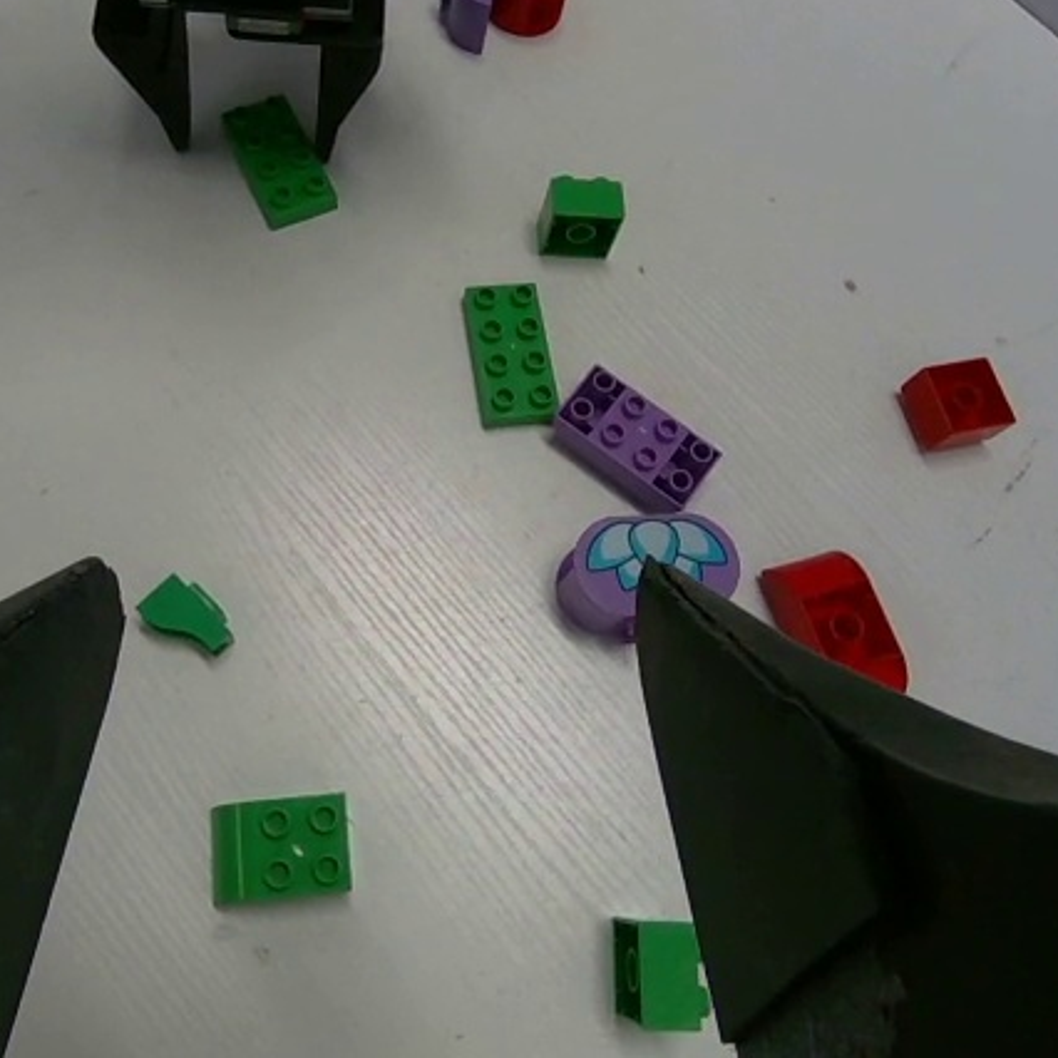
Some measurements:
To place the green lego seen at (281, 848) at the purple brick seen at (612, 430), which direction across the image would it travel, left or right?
Right

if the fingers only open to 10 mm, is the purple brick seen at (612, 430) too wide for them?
Yes

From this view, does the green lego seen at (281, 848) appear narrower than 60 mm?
Yes

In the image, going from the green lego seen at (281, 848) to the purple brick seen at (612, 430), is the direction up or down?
Up

